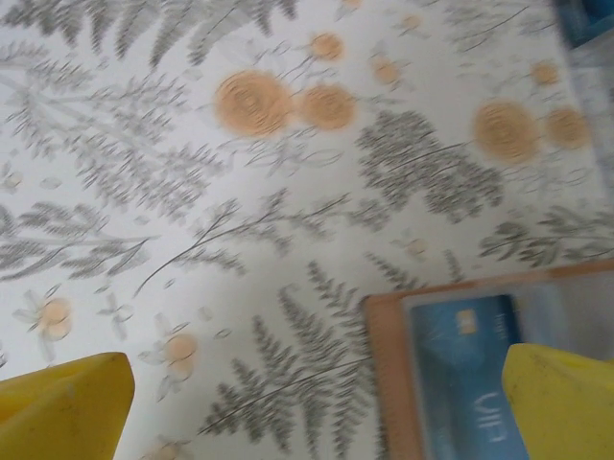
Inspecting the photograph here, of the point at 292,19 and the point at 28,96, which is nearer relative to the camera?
the point at 28,96

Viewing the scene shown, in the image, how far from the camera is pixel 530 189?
21.2cm

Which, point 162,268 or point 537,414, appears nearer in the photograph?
point 537,414

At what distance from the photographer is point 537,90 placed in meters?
0.229

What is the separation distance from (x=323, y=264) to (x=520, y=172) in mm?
127

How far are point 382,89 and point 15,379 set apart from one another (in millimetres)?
205

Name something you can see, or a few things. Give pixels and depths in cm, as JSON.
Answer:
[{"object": "holder", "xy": [389, 384], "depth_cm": 17.6}, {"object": "blue card", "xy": [467, 376], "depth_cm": 17.3}]

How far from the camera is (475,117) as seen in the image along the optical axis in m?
0.218

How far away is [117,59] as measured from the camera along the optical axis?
0.651ft

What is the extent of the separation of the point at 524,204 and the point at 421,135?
70 mm

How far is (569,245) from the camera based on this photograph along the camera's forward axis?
0.206 m

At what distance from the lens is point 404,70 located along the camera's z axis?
0.721 feet

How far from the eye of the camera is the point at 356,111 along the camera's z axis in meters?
0.209

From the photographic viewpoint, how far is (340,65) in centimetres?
21.5

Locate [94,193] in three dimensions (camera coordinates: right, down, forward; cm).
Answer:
(-10.5, -1.8, 18.1)

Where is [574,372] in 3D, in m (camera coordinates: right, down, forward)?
(0.052, 0.028, 0.073)

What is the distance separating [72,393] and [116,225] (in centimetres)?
12.0

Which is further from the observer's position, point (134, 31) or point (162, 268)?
point (134, 31)
